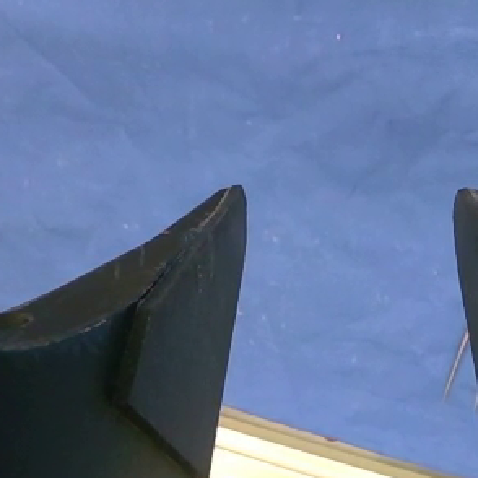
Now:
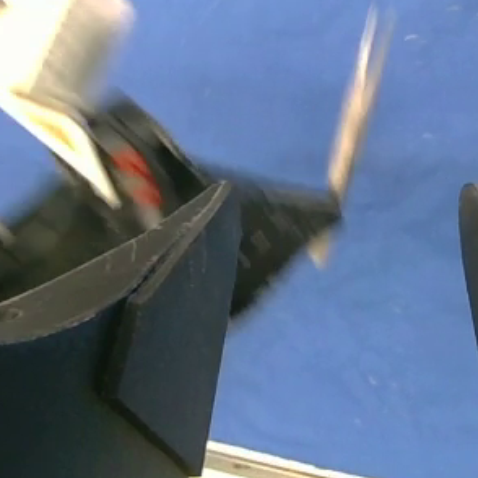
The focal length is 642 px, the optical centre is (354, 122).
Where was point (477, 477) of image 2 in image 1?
[352, 415]
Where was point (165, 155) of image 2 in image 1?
moved
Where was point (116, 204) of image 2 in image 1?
out of view
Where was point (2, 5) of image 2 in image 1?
moved
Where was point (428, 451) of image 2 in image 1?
[299, 385]
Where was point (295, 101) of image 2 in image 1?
out of view
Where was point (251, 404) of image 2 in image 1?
hidden
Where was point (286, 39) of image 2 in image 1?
out of view
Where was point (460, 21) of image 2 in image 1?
out of view
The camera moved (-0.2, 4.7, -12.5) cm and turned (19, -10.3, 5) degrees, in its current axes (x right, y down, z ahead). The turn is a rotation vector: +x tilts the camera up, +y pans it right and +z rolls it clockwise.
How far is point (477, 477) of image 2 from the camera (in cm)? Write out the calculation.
In image 1: (352, 415)
Lens distortion: small
Corrected for the turn = (352, 415) rotated by (-19, 10.3, -5) degrees = (529, 737)
Shift in y = 737 - 477 = 260 px
Pixels from centre = 737 - 122 = 615 px
Depth = (focal length * move down - pixels from centre * move ahead) / shift = (642 * 4.7 - 615 * (-12.5)) / 260 = (3017.4 - (-7687.5)) / 260 = 10704.9 / 260 = 41.2 cm
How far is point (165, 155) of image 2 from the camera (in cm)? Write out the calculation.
In image 1: it moved, so can't triangulate
Depth: about 23.7 cm
